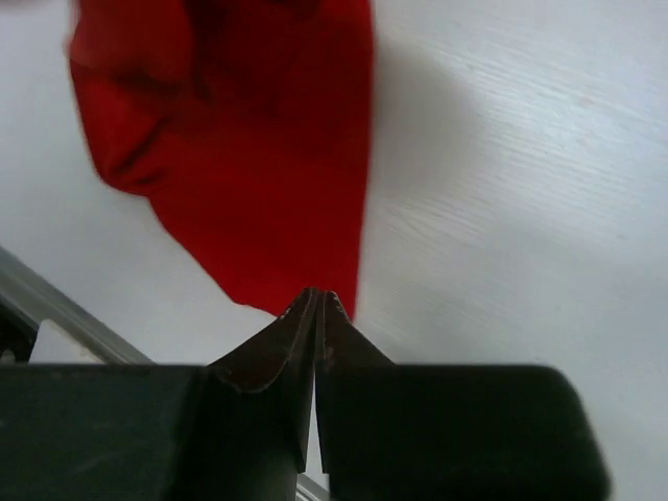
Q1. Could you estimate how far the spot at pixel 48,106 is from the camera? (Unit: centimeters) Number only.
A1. 38.8

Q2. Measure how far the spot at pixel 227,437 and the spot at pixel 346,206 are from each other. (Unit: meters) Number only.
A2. 0.234

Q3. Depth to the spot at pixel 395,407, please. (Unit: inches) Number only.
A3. 1.3

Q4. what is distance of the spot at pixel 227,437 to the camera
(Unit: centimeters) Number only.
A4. 4.0

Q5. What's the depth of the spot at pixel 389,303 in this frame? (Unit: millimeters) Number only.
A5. 268

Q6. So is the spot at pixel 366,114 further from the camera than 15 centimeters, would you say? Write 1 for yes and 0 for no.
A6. 1

